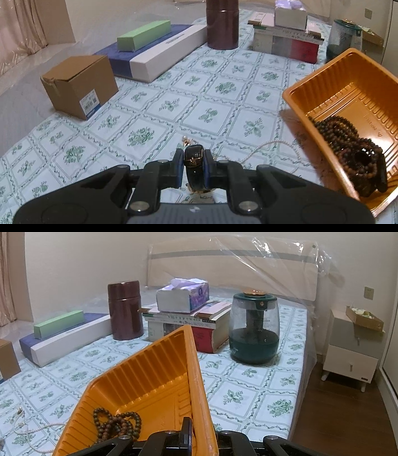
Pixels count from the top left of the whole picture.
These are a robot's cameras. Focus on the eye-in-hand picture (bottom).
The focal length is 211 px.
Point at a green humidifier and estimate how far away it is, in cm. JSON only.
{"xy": [255, 326], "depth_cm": 43.9}
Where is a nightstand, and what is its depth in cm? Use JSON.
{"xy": [352, 352], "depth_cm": 110.0}
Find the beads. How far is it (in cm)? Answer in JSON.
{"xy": [118, 424], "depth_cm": 27.9}
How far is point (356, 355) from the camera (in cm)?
108.8
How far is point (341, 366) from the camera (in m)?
1.19
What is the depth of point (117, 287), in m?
0.58
